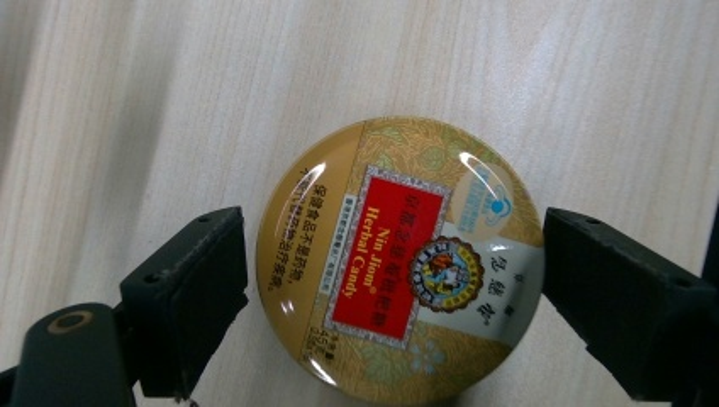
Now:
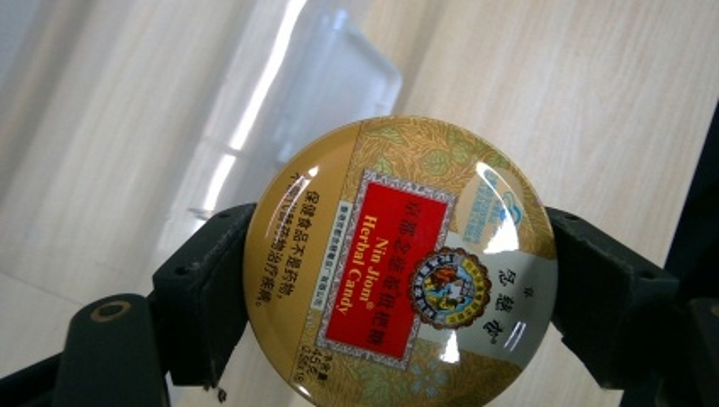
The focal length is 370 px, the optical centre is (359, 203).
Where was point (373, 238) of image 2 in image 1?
moved
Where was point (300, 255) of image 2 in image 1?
moved
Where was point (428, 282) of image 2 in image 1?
moved
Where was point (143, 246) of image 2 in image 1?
out of view
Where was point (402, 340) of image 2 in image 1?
moved
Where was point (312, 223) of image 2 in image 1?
moved
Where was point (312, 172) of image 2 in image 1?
moved
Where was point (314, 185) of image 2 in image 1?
moved
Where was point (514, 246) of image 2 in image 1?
moved
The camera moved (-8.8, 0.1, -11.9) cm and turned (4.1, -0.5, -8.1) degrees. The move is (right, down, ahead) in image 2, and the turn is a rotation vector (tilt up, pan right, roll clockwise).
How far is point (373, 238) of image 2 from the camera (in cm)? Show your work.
In image 1: it moved, so can't triangulate
Estimated depth ≈ 7.8 cm
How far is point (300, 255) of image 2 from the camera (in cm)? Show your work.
In image 1: it moved, so can't triangulate
Estimated depth ≈ 7.8 cm
